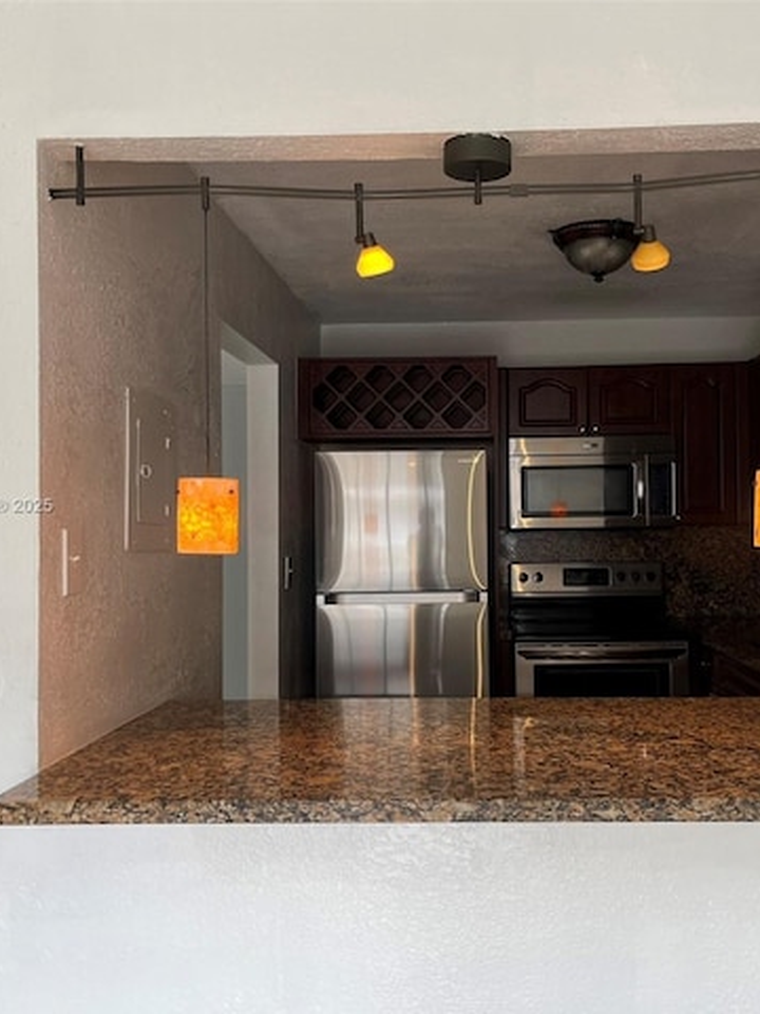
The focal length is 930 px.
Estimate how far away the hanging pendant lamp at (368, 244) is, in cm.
222.5
